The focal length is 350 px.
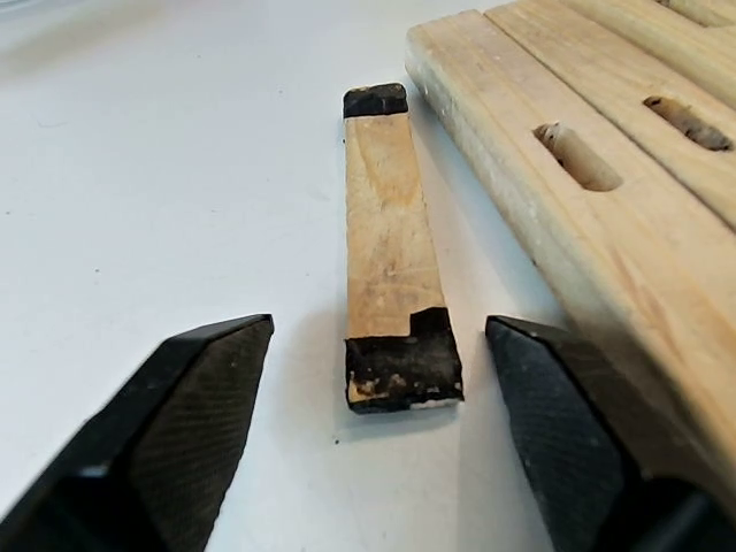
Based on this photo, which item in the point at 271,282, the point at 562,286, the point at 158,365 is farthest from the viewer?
the point at 271,282

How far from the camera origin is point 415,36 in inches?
6.09

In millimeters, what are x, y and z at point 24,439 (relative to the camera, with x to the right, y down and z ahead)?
(-96, 38, 94)

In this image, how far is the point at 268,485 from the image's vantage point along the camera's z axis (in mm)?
83

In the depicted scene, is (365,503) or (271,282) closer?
(365,503)

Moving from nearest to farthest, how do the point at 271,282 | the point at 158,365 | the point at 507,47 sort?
the point at 158,365 < the point at 271,282 < the point at 507,47

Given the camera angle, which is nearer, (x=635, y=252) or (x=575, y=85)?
(x=635, y=252)

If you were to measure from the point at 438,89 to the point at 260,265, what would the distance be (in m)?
0.100

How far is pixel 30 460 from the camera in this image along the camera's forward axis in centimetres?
9.2

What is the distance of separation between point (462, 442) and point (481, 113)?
0.103 m

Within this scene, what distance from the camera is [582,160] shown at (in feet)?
0.337

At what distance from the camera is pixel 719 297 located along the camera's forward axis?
69 mm

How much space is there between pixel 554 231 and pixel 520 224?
18mm

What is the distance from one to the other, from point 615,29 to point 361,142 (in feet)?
0.373

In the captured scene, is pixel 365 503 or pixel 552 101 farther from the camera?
pixel 552 101

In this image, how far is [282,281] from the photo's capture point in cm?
11.4

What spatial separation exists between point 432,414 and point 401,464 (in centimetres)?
1.5

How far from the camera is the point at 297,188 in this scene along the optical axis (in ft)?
0.448

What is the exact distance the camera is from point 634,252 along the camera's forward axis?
0.078 m

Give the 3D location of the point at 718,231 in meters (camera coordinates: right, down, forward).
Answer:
(0.077, -0.016, 0.078)

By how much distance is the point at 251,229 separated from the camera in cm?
12.7

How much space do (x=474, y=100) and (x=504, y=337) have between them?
87mm

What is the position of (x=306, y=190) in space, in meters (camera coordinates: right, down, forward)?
(-0.027, -0.043, 0.136)
